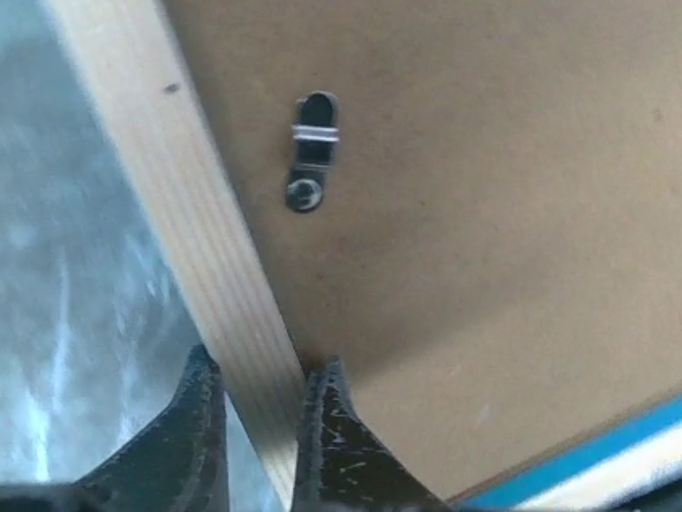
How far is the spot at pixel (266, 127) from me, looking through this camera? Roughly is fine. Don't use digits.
One hundred thirty-one millimetres
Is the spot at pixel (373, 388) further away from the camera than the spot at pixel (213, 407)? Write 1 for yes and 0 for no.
1
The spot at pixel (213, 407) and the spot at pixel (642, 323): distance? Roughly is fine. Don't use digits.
One hundred twenty-six millimetres
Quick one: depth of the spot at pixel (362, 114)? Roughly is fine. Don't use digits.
One hundred thirty-six millimetres
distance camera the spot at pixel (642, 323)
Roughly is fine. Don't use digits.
One hundred eighty-seven millimetres
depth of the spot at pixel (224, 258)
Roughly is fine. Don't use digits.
One hundred thirty-three millimetres
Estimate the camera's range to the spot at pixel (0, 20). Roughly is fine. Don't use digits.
One hundred fourteen millimetres
